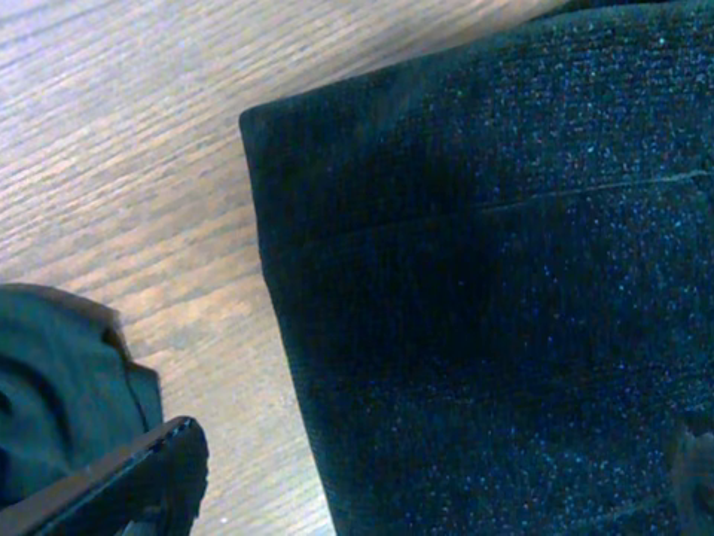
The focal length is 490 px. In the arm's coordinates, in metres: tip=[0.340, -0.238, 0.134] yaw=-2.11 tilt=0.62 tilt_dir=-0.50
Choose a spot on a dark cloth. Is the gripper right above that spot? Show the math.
Dark cloth: pixel (54, 401)
Spot straight below the gripper: (430, 386)
Gap right in the picture ~ -0.179 m
Gap up in the picture ~ -0.009 m
Picture right, in the arm's axes = (cos(yaw), sin(yaw)) = (cos(-2.11), sin(-2.11)) = (-0.513, -0.858)
Picture up, in the arm's axes = (-sin(yaw), cos(yaw)) = (0.858, -0.513)
Move = gap right * picture right + gap up * picture up = -0.179 * (-0.513, -0.858) + (-0.009) * (0.858, -0.513) = (0.084, 0.158) m
Target = tip + move = (0.340, -0.238) + (0.084, 0.158) = (0.424, -0.080) m
Distance to move = sqrt(0.084**2 + 0.158**2) = 0.179 m
Lined up (within 0.02 m)? 0.179 >= 0.02, so no
